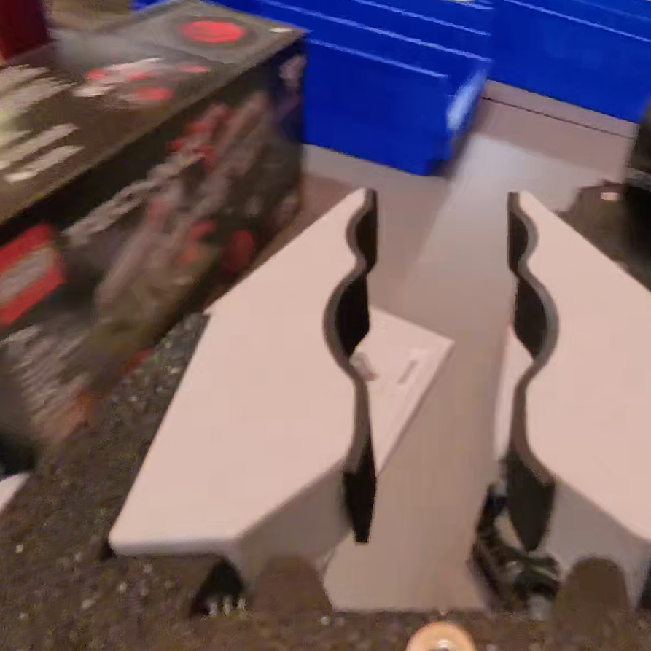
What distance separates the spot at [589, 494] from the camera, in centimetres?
Maybe 6.5 centimetres.
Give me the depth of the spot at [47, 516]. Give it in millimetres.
I'd say 76 millimetres.
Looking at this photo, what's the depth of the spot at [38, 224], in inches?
The depth is 9.4 inches.
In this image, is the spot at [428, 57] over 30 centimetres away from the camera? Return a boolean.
True
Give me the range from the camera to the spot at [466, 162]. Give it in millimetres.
Looks like 542 millimetres.
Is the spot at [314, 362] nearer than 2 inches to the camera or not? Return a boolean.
False
